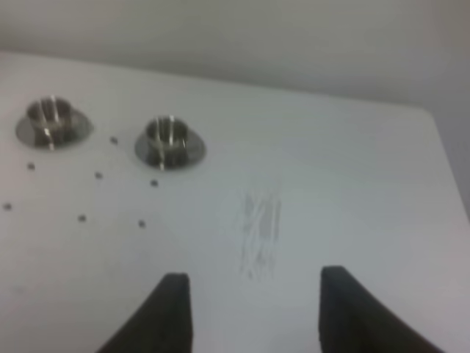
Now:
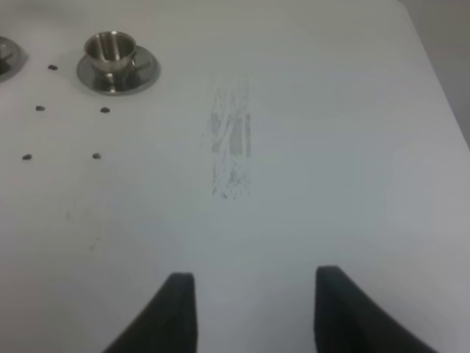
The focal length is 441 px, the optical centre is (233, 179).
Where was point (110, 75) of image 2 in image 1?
[162, 152]
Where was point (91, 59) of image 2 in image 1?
[148, 138]
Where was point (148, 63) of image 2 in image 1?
[197, 147]
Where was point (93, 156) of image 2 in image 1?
[139, 223]
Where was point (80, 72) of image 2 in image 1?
[137, 147]
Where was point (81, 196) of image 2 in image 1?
[124, 259]
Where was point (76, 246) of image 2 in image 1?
[113, 304]
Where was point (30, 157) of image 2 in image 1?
[85, 217]
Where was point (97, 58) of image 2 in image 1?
[153, 138]
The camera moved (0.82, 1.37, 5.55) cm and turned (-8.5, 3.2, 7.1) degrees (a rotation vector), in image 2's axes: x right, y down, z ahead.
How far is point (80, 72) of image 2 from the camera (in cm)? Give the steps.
In image 1: (137, 147)
Lens distortion: small
With the camera's turn undone = (137, 147) rotated by (8.5, -3.2, -7.1) degrees = (101, 93)
Shift in x = 101 − 80 = 21 px
Pixels from centre = 101 − 233 = -132 px
Depth = (focal length × move right − pixels from centre × move ahead) ÷ shift = (441 × 0.82 − (-132) × 5.55) ÷ 21 = (361.62 − (-732.6)) ÷ 21 = 1094.22 ÷ 21 = 52.1 cm
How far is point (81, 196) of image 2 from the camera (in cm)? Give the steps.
In image 1: (124, 259)
Lens distortion: small
With the camera's turn undone = (124, 259) rotated by (8.5, -3.2, -7.1) degrees = (106, 208)
Shift in x = 106 − 81 = 25 px
Pixels from centre = 106 − 233 = -127 px
Depth = (focal length × move right − pixels from centre × move ahead) ÷ shift = (441 × 0.82 − (-127) × 5.55) ÷ 25 = (361.62 − (-704.85)) ÷ 25 = 1066.47 ÷ 25 = 42.7 cm
